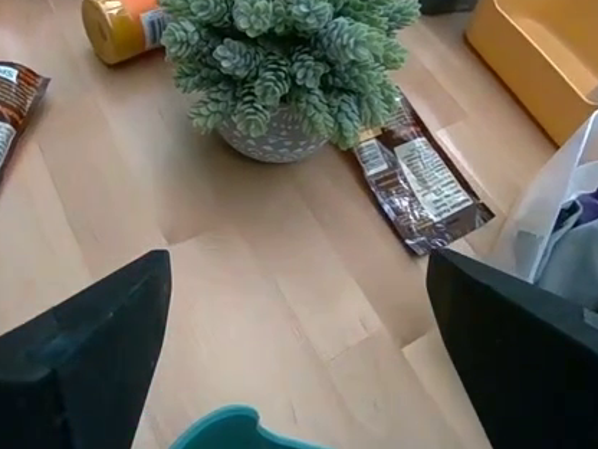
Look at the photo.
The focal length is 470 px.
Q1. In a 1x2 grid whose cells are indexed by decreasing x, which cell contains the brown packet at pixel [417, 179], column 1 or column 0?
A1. Column 0

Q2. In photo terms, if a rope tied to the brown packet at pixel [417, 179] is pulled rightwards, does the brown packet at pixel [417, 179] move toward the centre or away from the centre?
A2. Away from the centre

